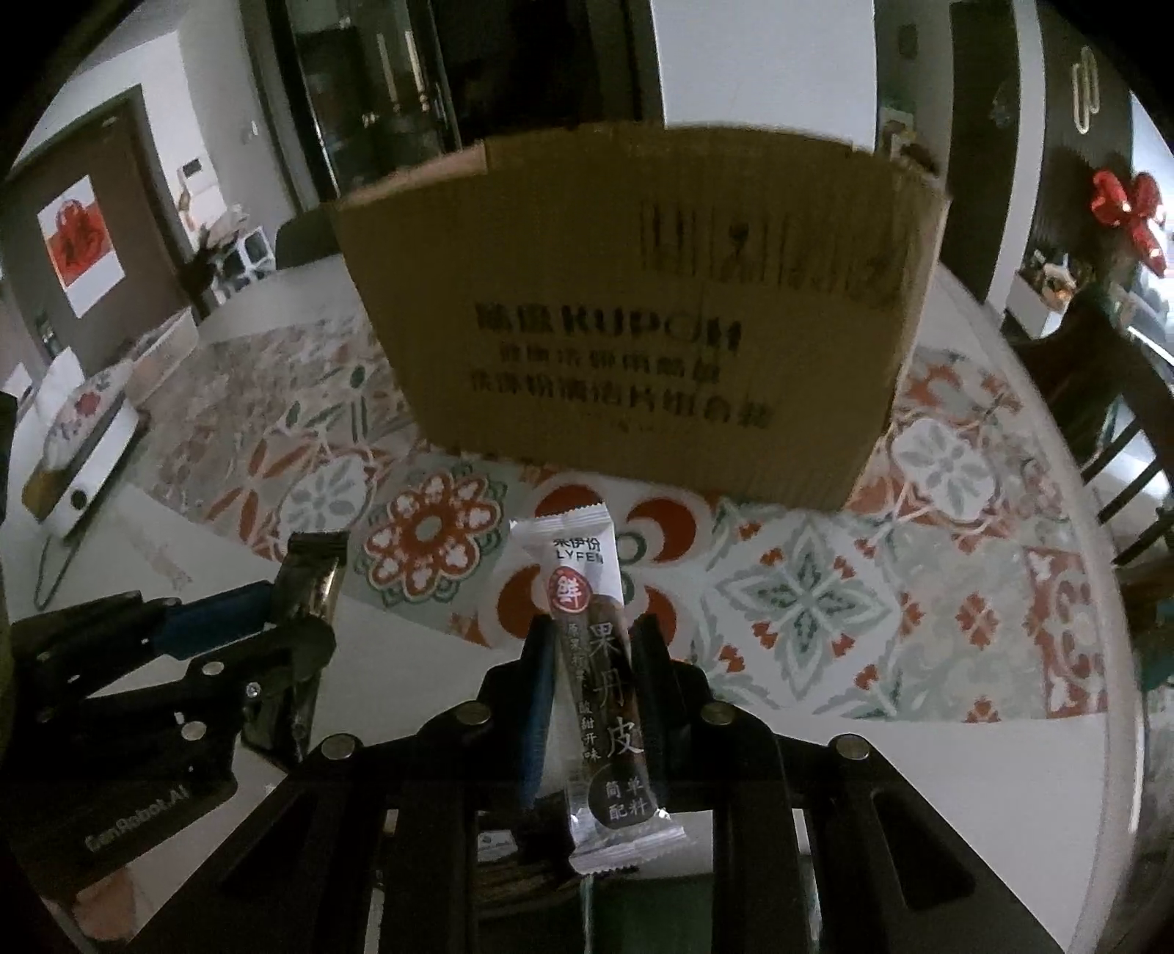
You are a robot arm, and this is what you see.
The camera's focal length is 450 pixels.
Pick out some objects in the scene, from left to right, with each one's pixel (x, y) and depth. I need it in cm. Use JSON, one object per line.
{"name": "black wooden chair", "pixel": [310, 236], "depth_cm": 69.5}
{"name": "brown cardboard box", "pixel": [735, 311], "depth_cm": 13.0}
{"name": "patterned table runner", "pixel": [952, 585], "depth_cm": 16.0}

